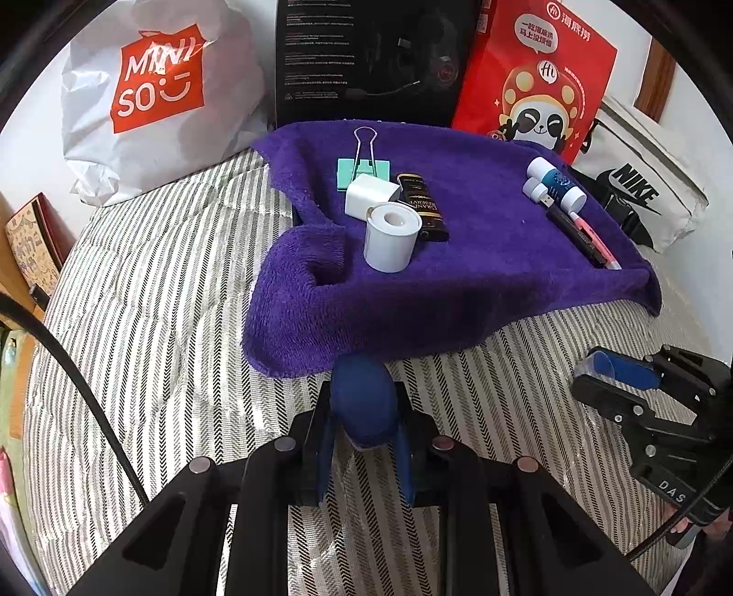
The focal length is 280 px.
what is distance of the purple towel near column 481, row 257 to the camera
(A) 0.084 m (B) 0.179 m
(B) 0.179 m
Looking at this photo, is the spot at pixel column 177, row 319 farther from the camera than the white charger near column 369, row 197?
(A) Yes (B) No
(B) No
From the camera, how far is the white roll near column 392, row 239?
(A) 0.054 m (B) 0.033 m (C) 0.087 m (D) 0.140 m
(D) 0.140 m
